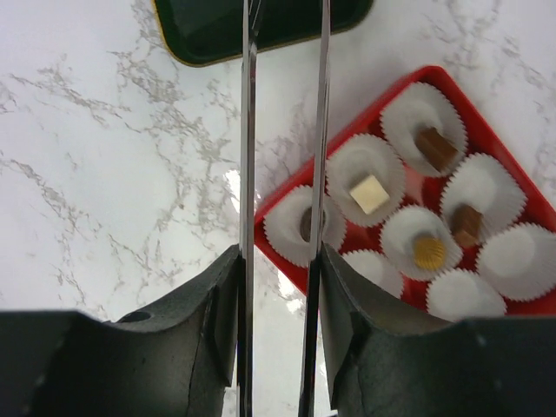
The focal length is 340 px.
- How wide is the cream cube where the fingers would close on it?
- 26 mm
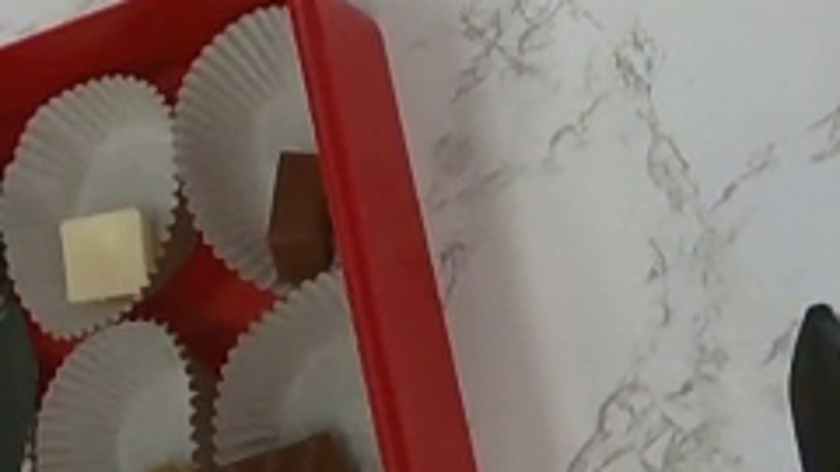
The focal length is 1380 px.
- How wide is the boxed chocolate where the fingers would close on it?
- 30 mm
